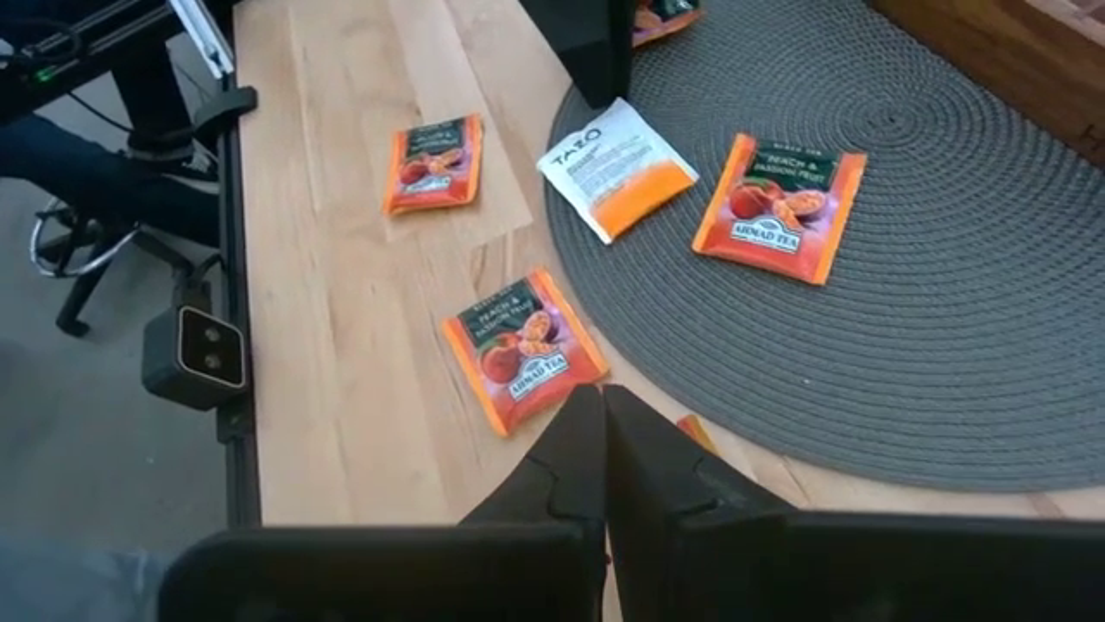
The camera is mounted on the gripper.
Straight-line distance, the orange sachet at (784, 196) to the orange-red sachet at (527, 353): 15.4 centimetres.
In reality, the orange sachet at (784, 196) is 6.4 centimetres wide.
